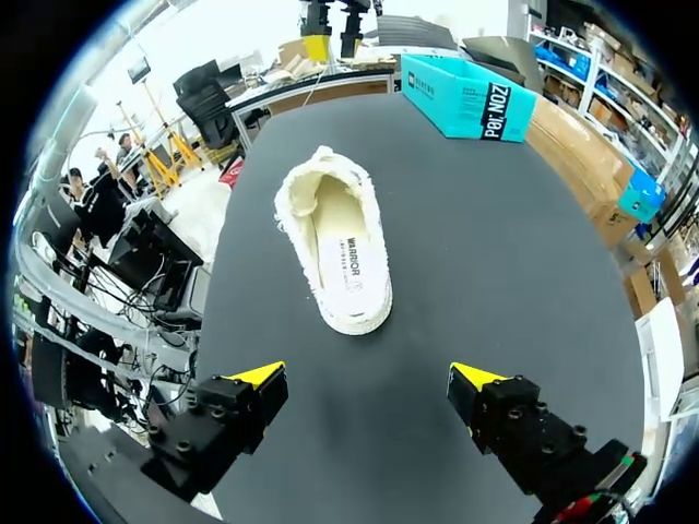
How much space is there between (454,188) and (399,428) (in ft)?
1.098

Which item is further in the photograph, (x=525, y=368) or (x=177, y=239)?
(x=177, y=239)

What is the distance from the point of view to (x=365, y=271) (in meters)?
0.234

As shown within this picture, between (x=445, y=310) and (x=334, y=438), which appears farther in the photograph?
(x=445, y=310)

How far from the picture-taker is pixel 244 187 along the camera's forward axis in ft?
1.235

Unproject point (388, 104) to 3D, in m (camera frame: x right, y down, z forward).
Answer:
(0.066, -0.491, 0.505)

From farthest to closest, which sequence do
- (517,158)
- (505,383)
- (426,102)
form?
(426,102) > (517,158) > (505,383)

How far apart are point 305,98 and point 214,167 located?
5.225 feet

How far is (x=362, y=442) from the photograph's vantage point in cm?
18.0

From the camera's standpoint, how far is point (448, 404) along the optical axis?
0.190 m

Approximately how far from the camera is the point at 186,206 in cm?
168.4

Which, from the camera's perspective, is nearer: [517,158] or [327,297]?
[327,297]

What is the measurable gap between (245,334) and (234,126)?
192.3 cm

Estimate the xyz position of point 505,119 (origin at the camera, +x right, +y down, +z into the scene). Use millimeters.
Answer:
(307, -348, 339)

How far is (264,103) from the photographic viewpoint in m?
0.933

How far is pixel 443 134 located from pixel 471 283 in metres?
0.352

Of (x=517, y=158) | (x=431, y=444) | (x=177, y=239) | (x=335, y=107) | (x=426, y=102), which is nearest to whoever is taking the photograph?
(x=431, y=444)

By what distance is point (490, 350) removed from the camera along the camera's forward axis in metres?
0.209

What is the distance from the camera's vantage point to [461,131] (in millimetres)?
378

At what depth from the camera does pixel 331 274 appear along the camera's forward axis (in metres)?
0.236

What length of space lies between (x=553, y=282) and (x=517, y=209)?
13.2 centimetres

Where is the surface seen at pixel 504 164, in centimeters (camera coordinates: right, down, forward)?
(27.7, -22.8, 35.2)

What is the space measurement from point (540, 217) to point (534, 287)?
14.2 centimetres
